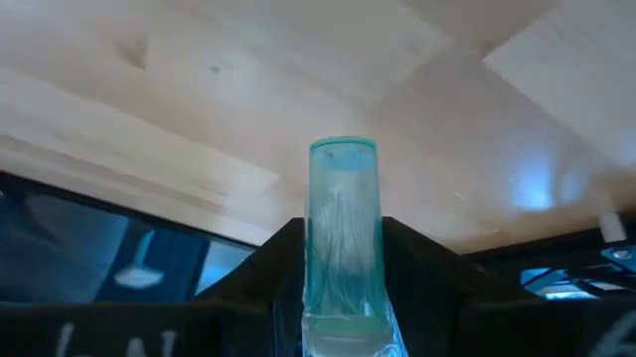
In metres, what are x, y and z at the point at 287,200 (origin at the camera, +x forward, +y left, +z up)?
(0.270, 0.024, -0.021)

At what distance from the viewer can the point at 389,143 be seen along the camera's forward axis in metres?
0.18

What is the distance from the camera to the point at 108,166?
27.8cm

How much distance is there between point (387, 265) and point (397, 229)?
13 mm

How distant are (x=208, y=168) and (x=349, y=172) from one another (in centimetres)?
17.2

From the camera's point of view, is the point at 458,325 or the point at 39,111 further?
the point at 39,111

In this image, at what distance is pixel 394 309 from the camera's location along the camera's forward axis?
94 mm

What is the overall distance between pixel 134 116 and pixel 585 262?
1.075 ft

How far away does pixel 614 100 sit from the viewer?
12.6 cm

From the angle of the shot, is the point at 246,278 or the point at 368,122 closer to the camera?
the point at 246,278

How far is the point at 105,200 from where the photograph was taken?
1.191 feet

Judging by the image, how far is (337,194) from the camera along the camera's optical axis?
0.318 ft

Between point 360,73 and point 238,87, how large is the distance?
6.2 cm

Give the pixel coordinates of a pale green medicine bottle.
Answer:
[342,233]

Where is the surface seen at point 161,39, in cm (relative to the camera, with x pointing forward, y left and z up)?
(14.2, 6.9, 6.1)

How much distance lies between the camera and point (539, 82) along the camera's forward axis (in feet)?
0.41

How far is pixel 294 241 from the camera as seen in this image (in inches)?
3.30

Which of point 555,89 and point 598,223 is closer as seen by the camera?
point 555,89
